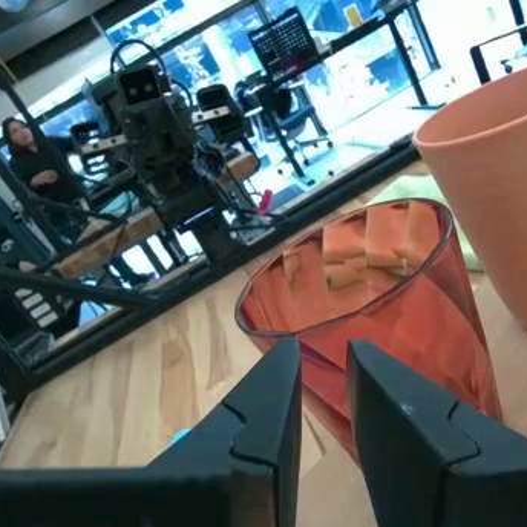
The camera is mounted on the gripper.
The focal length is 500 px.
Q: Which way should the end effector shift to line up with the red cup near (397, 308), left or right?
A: right
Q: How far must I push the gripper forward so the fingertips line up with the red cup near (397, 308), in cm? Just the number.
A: 4.5
